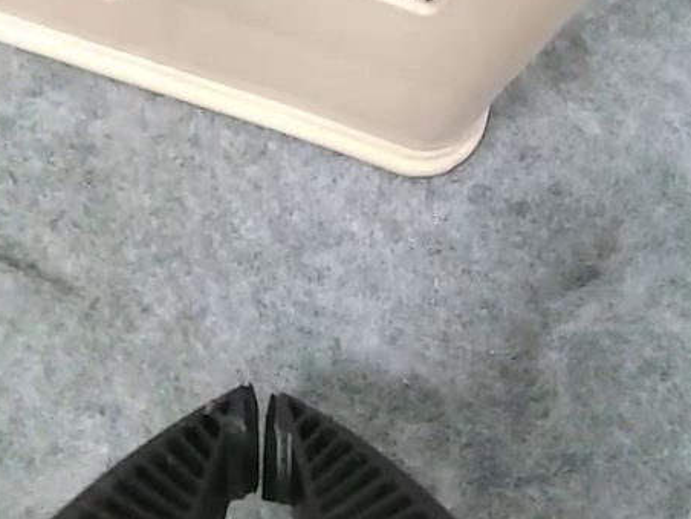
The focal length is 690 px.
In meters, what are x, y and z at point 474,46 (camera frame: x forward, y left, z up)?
(0.125, -0.023, 0.037)

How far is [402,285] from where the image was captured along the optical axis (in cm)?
16.3

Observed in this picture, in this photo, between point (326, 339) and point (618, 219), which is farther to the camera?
point (618, 219)

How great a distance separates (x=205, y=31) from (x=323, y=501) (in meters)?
0.095

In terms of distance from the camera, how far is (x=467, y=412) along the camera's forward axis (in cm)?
15.6

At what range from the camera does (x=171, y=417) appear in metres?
0.144

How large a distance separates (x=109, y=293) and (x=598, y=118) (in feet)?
0.424

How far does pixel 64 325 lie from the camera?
0.145 m

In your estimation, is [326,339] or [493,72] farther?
[326,339]

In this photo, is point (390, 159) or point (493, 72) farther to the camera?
point (390, 159)

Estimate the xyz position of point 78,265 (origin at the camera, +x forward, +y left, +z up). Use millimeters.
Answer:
(149, 59, -1)

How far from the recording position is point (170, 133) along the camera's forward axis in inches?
6.38

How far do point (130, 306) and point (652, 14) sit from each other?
6.20 inches

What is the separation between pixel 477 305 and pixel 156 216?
7.7 cm

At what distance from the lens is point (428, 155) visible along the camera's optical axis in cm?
16.9

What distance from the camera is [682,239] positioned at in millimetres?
178

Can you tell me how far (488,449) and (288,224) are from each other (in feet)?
0.225

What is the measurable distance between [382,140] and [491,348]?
0.181 feet

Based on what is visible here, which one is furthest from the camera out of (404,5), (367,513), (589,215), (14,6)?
(589,215)

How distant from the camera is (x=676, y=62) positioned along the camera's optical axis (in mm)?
192

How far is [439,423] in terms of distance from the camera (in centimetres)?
15.4

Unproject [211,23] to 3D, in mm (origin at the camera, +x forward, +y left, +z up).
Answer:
(137, 26, 46)

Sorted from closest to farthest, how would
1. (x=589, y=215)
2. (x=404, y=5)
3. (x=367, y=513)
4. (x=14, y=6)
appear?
(x=367, y=513) < (x=404, y=5) < (x=14, y=6) < (x=589, y=215)
